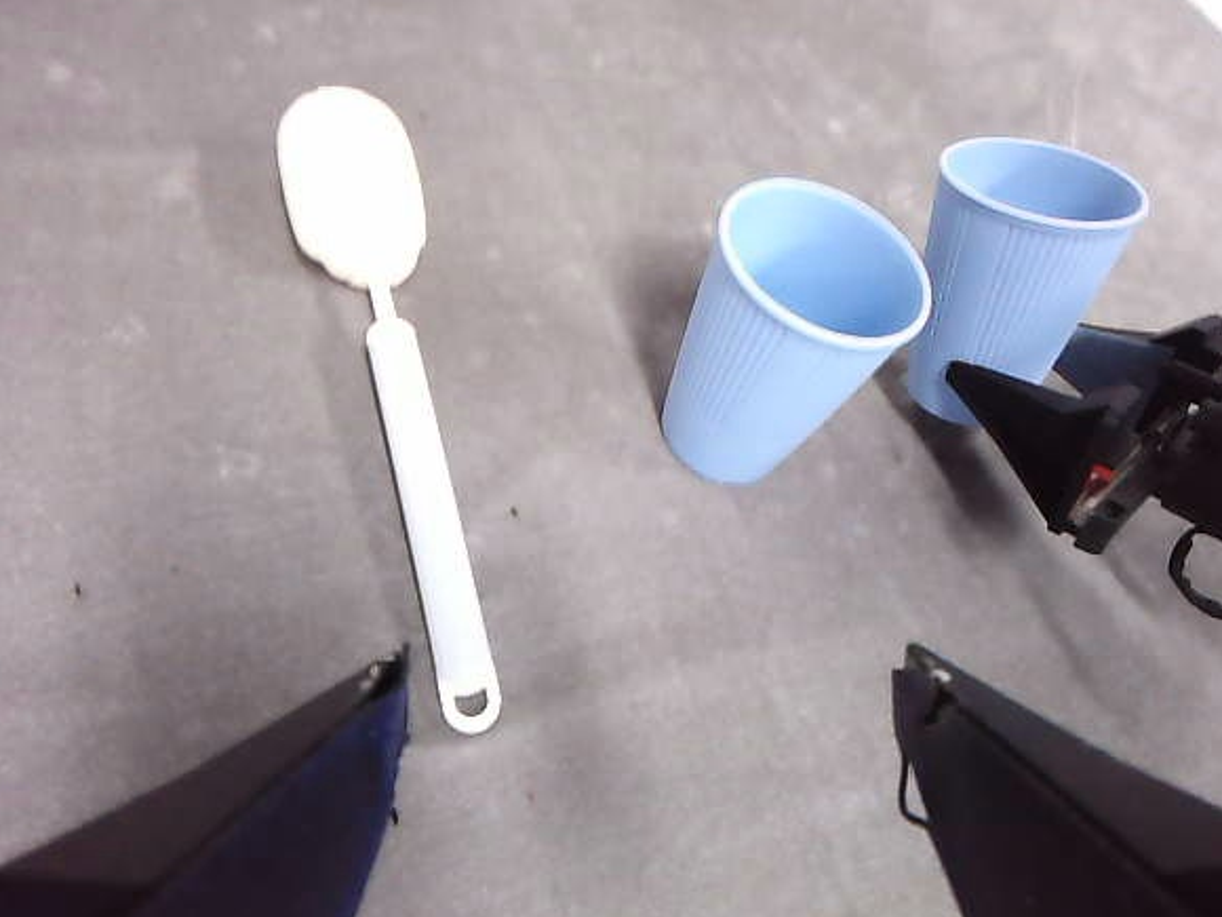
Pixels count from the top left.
Operator: How wide is the blue cup at [814, 287], so I know how far to open the claw? A rough figure will do. Spell it out.
Robot: Seven centimetres.
Operator: How far does the blue cup at [814, 287] extend at its longest? A rough figure will do. Spell it out.
Robot: Twelve centimetres.
Operator: distance camera the blue cup at [814, 287]
A rough figure will do. Spell it out.
Robot: Thirty-nine centimetres.
